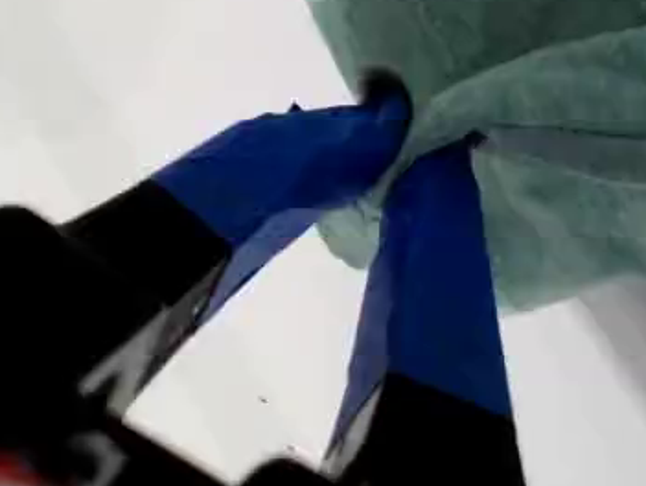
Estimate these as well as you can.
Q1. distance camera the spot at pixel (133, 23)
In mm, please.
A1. That's 214 millimeters.

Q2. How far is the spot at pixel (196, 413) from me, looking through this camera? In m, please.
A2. The camera is 0.288 meters from the spot at pixel (196, 413).

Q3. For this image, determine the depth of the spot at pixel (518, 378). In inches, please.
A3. The spot at pixel (518, 378) sits about 7.9 inches away.

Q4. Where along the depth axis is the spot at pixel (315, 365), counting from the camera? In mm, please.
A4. Estimated at 241 millimeters.

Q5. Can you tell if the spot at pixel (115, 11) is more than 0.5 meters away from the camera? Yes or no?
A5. No.

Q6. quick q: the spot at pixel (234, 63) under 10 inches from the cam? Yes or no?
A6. Yes.

